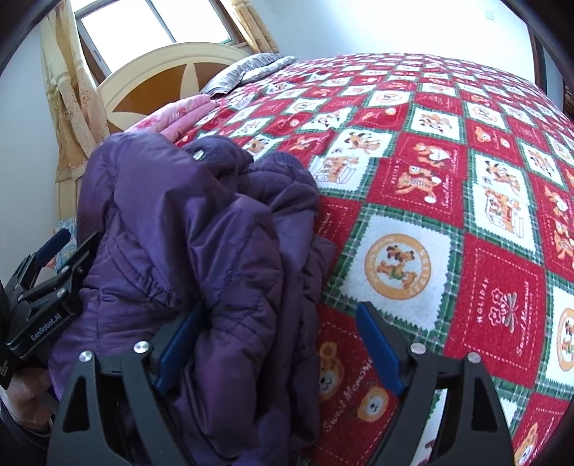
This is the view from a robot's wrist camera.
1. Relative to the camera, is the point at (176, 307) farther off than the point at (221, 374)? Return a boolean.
true
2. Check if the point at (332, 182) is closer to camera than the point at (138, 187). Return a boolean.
false
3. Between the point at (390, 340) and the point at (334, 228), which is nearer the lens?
The point at (390, 340).
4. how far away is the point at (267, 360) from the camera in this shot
0.097m.
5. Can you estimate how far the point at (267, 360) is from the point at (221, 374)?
Around 0.027m.
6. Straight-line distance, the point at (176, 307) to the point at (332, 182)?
I get 0.186m.
